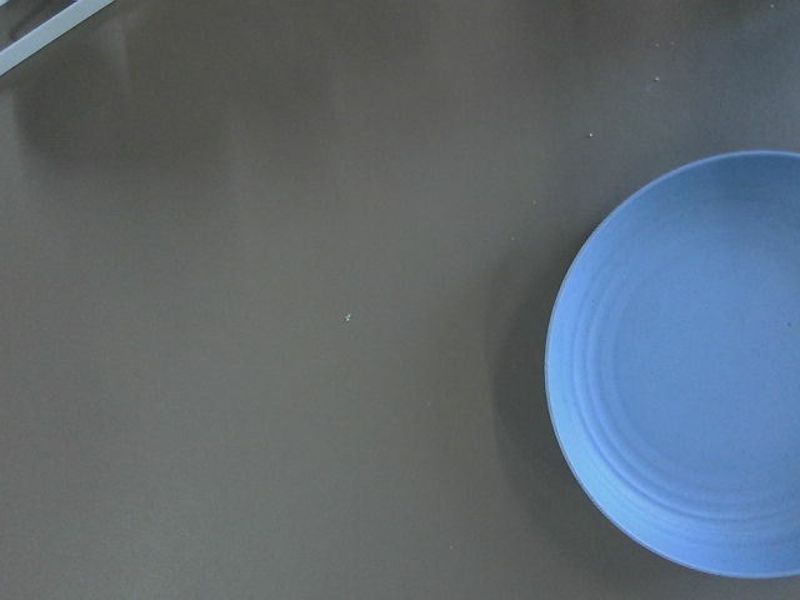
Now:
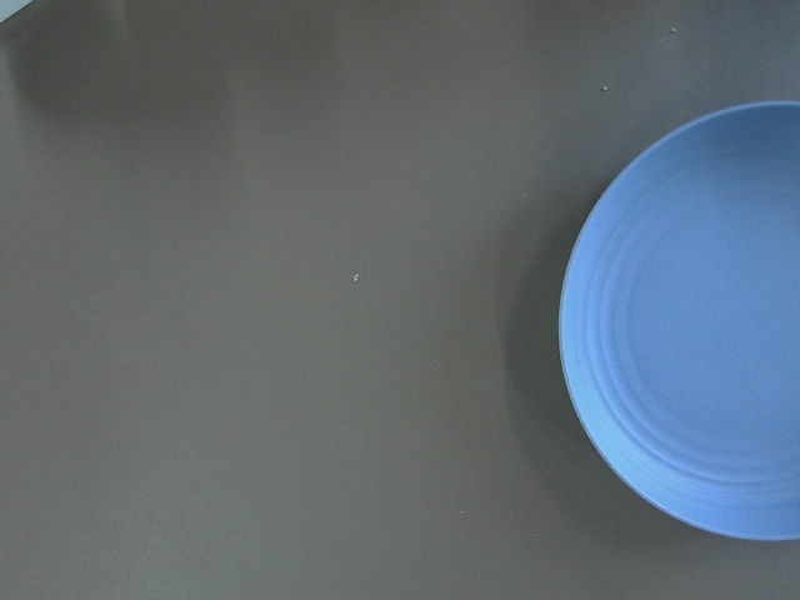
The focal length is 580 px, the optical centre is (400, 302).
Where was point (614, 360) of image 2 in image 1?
[601, 399]
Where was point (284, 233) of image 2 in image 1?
[279, 273]
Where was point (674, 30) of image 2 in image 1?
[657, 78]
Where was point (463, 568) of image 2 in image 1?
out of view
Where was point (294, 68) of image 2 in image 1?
[289, 114]
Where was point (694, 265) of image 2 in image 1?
[678, 306]
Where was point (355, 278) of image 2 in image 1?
[347, 318]
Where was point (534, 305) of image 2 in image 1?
[523, 344]
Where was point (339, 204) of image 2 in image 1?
[332, 246]
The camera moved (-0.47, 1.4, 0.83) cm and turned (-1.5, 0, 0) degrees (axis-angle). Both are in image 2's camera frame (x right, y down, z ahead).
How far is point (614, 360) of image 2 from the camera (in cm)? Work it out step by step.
In image 1: (601, 399)
Lens distortion: small
Corrected for the turn = (601, 399) rotated by (1.5, 0, 0) degrees = (600, 383)
Parallax in y = 383 - 360 = 23 px
Pixels from centre = 383 - 302 = 81 px
Depth = (focal length × move down - pixels from centre × move ahead) / parallax = (580 × 1.4 - 81 × 0.83) / 23 = (812 - 67.23) / 23 = 744.77 / 23 = 32.4 cm
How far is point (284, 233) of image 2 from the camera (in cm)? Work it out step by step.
In image 1: (279, 273)
Lens distortion: small
Corrected for the turn = (279, 273) rotated by (1.5, 0, 0) degrees = (279, 258)
Parallax in y = 258 - 233 = 25 px
Pixels from centre = 258 - 302 = -44 px
Depth = (focal length × move down - pixels from centre × move ahead) / parallax = (580 × 1.4 - (-44) × 0.83) / 25 = (812 - (-36.52)) / 25 = 848.52 / 25 = 33.9 cm
